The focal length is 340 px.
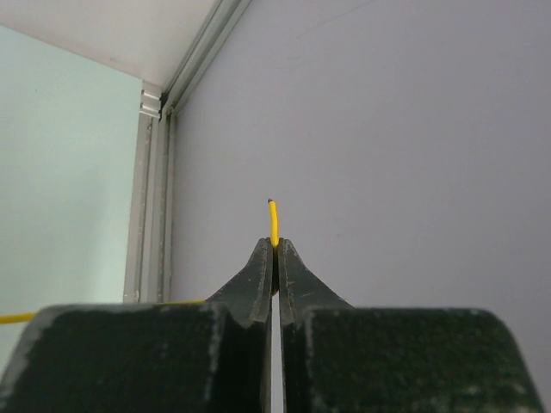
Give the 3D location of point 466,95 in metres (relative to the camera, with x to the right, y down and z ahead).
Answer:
(0.103, -0.063, 0.184)

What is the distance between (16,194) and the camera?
0.389 metres

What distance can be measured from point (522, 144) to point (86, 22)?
560 mm

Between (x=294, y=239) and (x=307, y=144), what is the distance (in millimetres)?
82

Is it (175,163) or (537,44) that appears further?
(175,163)

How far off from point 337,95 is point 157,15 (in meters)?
0.361

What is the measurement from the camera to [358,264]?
22.2cm

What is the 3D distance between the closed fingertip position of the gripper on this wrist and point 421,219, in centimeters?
9.2

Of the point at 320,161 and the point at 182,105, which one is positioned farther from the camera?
the point at 182,105

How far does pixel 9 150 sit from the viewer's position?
1.325 ft

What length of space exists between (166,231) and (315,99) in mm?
317

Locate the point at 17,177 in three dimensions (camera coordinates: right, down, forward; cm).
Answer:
(-31.3, -3.7, 39.7)

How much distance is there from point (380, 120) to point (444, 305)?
0.413 feet

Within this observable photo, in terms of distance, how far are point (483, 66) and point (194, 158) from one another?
40.9cm

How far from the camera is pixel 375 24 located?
0.827 feet

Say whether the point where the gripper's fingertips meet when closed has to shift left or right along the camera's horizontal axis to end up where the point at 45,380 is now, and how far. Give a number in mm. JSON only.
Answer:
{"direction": "left", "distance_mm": 20}

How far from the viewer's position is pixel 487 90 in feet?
0.573

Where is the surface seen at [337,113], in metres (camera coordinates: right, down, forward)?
(0.047, -0.076, 0.267)

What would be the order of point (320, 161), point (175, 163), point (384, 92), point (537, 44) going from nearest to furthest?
point (537, 44), point (384, 92), point (320, 161), point (175, 163)

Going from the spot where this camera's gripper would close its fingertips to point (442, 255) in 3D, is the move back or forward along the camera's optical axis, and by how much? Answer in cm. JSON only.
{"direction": "forward", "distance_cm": 2.7}

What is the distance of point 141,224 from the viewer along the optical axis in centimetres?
48.0

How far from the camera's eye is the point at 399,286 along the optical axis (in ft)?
0.635

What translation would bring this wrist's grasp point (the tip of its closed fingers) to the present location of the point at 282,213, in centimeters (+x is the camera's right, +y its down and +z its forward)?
(0.4, -1.2, 15.3)

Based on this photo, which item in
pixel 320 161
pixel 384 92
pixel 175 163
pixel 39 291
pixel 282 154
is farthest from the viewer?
pixel 175 163

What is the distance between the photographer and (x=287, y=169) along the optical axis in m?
0.310

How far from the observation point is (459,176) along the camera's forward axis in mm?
178

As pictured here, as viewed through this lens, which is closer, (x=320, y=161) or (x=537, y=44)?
(x=537, y=44)
